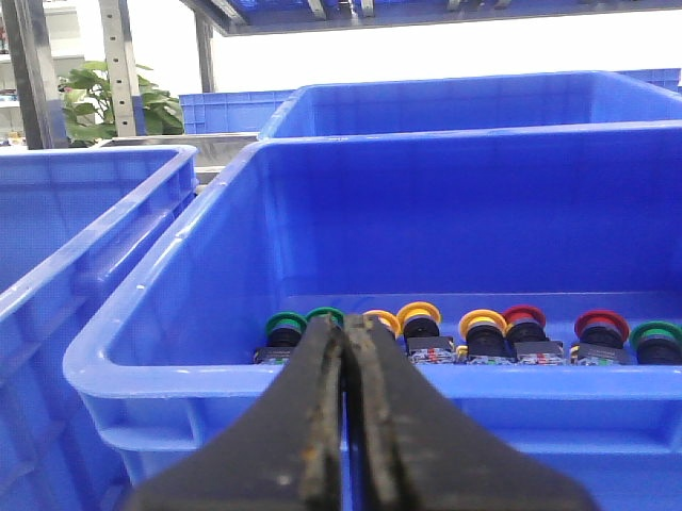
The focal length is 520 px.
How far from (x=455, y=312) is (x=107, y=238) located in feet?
1.011

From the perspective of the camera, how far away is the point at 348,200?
19.05 inches

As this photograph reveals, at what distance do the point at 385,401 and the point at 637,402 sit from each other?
0.129m

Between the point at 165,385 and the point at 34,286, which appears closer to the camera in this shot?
the point at 165,385

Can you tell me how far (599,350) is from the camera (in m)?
0.387

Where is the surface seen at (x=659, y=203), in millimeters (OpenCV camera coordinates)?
(278, -26, 464)

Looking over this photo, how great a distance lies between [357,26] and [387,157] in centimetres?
100.3

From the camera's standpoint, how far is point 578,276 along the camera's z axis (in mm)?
501

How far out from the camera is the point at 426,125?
2.481 ft

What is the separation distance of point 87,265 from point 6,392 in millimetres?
83

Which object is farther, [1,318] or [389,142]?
[389,142]

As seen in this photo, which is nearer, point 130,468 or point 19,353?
point 130,468

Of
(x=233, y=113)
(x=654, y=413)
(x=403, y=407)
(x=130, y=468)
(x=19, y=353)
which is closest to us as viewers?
(x=403, y=407)

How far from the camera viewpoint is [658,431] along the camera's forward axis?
0.575 feet

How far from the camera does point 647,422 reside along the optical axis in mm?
175

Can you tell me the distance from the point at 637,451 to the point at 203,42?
59.58 inches

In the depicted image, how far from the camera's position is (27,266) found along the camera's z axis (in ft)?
1.627

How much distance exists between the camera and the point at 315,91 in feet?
2.505

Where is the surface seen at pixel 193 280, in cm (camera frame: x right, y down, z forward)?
(-8.3, 2.6, 29.6)

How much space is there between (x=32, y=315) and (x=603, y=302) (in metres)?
0.460

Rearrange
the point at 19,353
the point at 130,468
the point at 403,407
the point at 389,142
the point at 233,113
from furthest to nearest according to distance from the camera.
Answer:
the point at 233,113 → the point at 389,142 → the point at 19,353 → the point at 130,468 → the point at 403,407

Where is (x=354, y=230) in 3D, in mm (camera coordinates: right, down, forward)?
(12, -3, 497)

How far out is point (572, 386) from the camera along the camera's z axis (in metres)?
0.166
